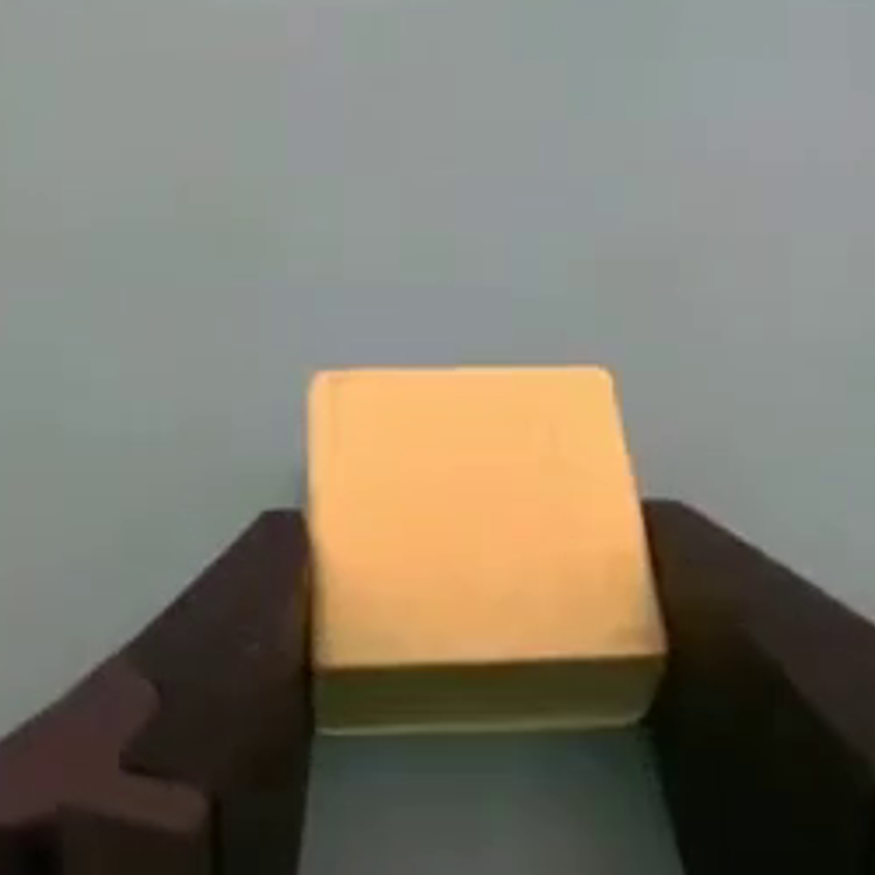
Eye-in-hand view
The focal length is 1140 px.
Q: Does the yellow-green block surpass 0.012 metres in width?
A: yep
Q: Need depth of the yellow-green block from the camera. (Unit: m)
A: 0.094 metres
